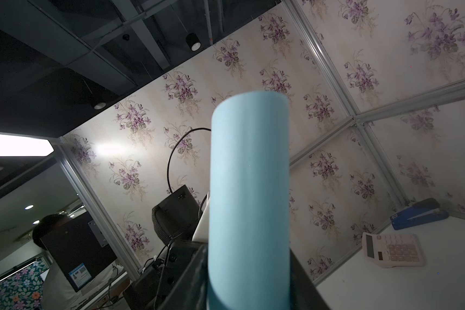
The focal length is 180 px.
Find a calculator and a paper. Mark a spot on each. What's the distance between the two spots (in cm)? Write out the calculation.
Calculator: at (393, 248), depth ~ 59.2 cm
Paper: at (249, 184), depth ~ 6.9 cm
Offset in the image plane ~ 56.7 cm
Depth offset = 59.2 - 6.9 = 52.3 cm
Total distance = sqrt(offset in the image plane**2 + depth offset**2) = sqrt(56.7**2 + 52.3**2) = 77.1 cm
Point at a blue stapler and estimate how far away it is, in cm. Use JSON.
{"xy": [419, 213], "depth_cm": 63.1}
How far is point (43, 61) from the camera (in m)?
2.101
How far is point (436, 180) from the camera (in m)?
0.626
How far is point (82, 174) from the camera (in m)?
0.670
